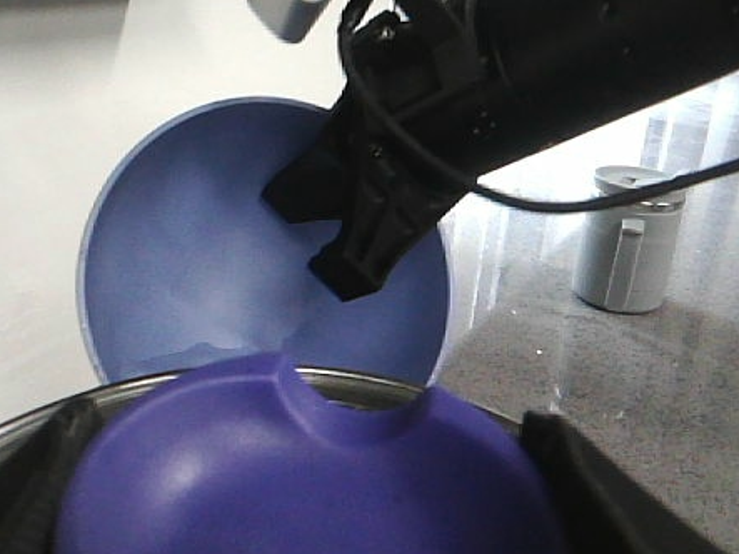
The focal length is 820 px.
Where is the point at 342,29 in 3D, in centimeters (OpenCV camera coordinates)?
(-0.9, -8.0, 26.2)

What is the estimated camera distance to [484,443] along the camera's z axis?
0.100 m

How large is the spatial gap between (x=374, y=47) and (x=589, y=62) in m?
0.076

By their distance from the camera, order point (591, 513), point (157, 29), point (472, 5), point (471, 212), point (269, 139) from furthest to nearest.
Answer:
1. point (471, 212)
2. point (157, 29)
3. point (269, 139)
4. point (472, 5)
5. point (591, 513)

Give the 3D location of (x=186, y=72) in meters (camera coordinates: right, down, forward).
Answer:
(-0.132, -0.147, 0.577)

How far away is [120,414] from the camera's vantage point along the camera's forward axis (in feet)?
0.315

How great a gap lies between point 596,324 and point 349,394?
542 mm

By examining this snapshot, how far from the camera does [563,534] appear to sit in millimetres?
91

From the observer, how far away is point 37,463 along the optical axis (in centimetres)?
8.5

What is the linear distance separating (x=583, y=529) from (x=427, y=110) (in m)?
0.209

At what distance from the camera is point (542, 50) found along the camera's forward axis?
0.846 ft

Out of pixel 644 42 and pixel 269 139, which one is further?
pixel 269 139

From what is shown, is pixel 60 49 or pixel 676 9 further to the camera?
pixel 60 49

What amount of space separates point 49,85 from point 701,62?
0.370m

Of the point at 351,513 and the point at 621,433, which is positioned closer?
the point at 351,513

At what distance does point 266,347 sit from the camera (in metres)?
0.355

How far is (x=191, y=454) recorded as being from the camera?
0.097 meters

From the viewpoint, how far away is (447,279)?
1.103 feet

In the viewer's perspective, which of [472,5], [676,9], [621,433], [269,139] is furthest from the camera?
[621,433]

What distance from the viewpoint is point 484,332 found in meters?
0.736

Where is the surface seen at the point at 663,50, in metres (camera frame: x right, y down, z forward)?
(0.085, -0.066, 0.244)

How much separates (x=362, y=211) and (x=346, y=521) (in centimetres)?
19.4
